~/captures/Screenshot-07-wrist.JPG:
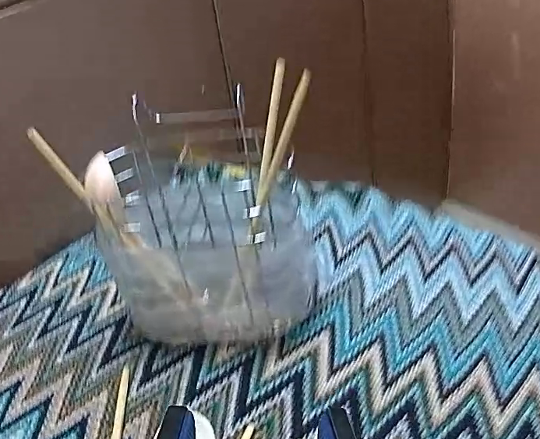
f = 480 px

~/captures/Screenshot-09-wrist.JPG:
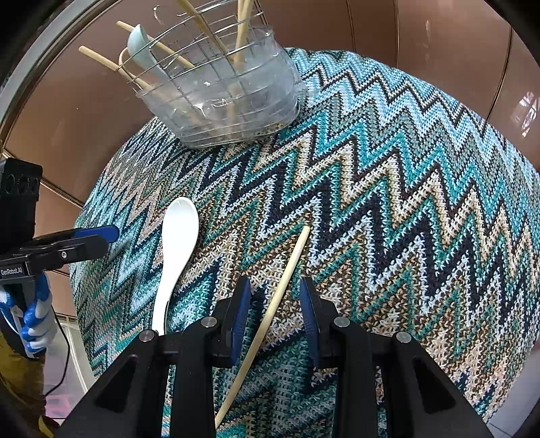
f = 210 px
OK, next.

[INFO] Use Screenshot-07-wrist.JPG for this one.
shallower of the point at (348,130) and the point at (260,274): point at (260,274)
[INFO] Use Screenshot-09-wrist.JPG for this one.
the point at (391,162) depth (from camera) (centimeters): 15
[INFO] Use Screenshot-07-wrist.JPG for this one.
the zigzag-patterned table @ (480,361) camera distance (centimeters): 30
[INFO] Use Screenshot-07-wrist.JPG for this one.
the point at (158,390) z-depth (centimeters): 32
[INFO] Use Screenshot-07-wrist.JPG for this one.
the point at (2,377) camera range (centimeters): 34
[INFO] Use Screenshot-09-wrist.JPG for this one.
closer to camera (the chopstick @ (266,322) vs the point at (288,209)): chopstick @ (266,322)
